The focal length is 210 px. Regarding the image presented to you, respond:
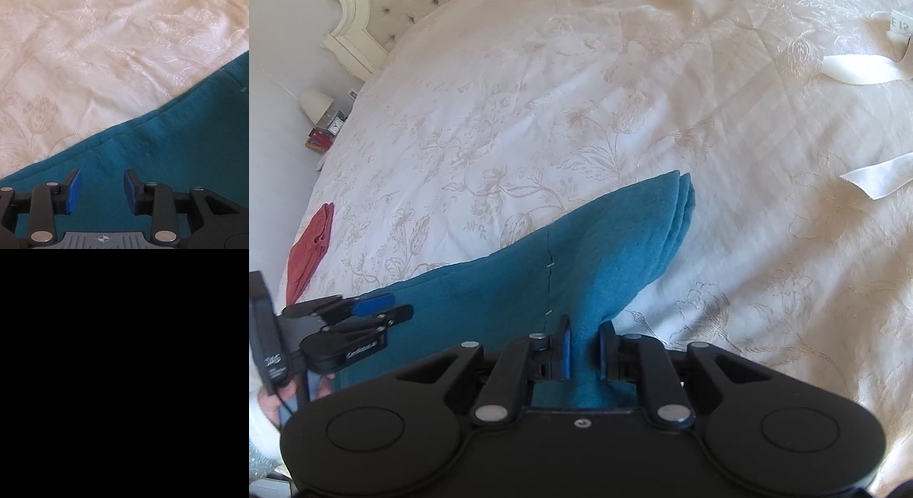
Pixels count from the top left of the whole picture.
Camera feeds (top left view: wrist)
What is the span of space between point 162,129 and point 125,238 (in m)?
0.176

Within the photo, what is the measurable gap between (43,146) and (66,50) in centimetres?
17.1

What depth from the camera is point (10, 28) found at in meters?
0.393

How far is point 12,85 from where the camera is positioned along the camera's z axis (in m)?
0.292

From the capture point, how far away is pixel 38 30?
0.370 metres

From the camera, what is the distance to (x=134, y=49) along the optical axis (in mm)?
313

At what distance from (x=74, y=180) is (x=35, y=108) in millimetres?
183

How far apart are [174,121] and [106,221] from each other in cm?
12.9

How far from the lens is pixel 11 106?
0.891ft

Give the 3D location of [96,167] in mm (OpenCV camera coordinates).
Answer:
(-27, 43, 208)

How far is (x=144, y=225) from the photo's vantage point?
174mm

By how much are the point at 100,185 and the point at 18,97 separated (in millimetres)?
182

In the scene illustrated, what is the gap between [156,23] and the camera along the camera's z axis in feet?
1.142

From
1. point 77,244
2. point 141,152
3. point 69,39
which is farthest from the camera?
point 69,39

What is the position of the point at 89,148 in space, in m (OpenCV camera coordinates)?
(-0.037, 0.026, 0.223)

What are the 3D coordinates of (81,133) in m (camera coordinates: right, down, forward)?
(-0.050, 0.010, 0.245)

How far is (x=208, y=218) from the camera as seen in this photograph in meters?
0.069

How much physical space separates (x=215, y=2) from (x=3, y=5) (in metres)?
0.584

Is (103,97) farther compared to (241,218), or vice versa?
(103,97)

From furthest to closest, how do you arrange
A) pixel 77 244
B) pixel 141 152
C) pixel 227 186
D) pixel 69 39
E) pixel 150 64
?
1. pixel 69 39
2. pixel 150 64
3. pixel 141 152
4. pixel 227 186
5. pixel 77 244

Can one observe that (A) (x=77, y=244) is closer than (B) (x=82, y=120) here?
Yes

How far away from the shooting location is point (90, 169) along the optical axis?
207 mm

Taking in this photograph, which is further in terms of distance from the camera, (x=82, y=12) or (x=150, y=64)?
(x=82, y=12)
